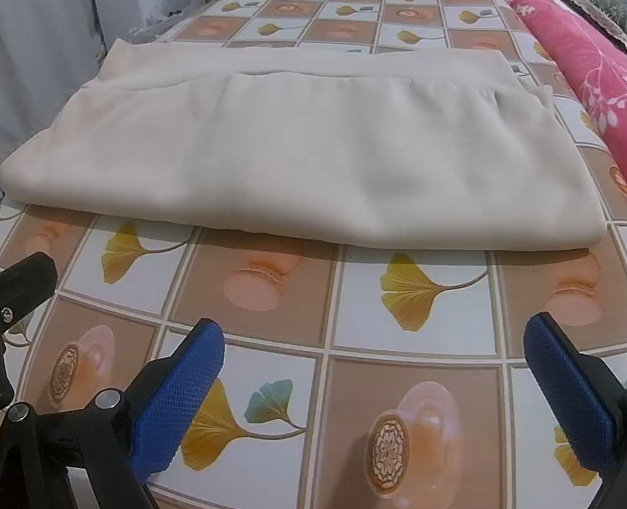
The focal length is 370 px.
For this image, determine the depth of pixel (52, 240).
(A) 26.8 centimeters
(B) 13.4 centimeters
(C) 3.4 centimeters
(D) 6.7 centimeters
(A)
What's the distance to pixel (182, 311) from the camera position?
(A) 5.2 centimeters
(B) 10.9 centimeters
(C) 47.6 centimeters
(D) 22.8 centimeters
(D)
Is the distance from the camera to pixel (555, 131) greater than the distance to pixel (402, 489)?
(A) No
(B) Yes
(B)
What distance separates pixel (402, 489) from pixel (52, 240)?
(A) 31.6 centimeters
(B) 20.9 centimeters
(A)
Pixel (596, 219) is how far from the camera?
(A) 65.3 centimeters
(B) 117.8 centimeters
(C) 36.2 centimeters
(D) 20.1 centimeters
(D)
